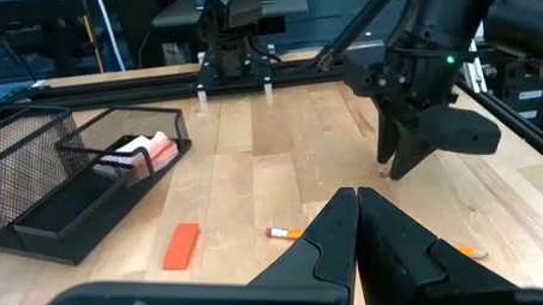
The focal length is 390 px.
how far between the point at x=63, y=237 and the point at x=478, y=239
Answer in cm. 35.4 centimeters.
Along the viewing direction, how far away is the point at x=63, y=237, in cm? 34.2 centimeters.
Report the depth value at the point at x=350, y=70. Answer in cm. 36.0 centimeters.
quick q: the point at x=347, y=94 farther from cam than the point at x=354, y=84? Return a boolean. True
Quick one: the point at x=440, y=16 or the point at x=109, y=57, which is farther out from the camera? The point at x=109, y=57.
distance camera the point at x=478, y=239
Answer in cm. 32.4 centimeters.
